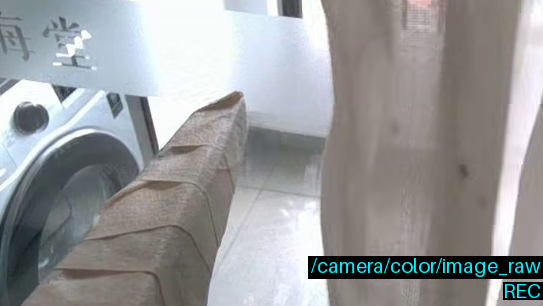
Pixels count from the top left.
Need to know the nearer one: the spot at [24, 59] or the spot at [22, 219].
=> the spot at [24, 59]
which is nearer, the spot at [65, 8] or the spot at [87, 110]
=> the spot at [65, 8]
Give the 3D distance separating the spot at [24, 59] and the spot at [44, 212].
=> 2.9 feet
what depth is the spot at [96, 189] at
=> 4.7 feet
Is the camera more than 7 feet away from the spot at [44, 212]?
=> no
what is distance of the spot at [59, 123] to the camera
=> 4.3 feet
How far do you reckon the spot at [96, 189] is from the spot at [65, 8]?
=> 3.4 feet
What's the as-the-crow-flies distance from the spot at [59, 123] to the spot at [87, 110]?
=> 0.3 feet
